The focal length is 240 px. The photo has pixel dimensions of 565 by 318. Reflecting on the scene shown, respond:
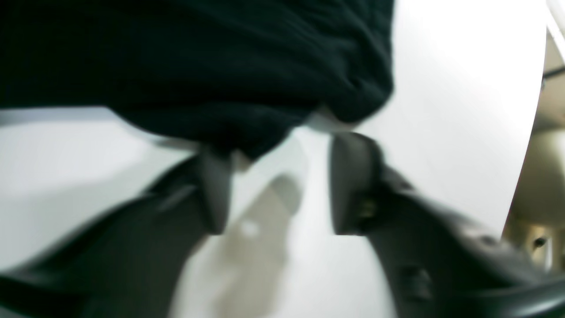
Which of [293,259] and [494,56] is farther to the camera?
[494,56]

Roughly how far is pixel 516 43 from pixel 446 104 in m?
0.137

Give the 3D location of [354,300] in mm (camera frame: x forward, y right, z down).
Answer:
(131, 37, 76)

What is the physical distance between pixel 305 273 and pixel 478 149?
0.185 metres

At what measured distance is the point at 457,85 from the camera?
19.9 centimetres

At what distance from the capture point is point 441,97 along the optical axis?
19.0 centimetres

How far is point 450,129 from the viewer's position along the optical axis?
19.1 centimetres

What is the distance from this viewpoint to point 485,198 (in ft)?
0.654

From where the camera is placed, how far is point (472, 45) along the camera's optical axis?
0.692 ft

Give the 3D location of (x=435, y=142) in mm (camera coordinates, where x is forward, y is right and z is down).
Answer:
(184, 114, -14)

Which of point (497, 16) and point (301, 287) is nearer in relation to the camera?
point (301, 287)

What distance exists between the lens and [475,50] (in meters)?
0.211

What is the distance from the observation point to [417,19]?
186mm

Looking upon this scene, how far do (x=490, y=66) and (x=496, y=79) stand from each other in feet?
0.046

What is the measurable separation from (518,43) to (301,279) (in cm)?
31.4

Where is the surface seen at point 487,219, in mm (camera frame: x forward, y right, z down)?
(199, 168, 49)

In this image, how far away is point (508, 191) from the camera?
0.214m

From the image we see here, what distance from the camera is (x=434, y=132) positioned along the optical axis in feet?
0.607

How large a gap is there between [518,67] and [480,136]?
0.333 ft

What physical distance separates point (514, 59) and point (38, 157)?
364mm

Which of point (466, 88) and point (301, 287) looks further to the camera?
point (466, 88)
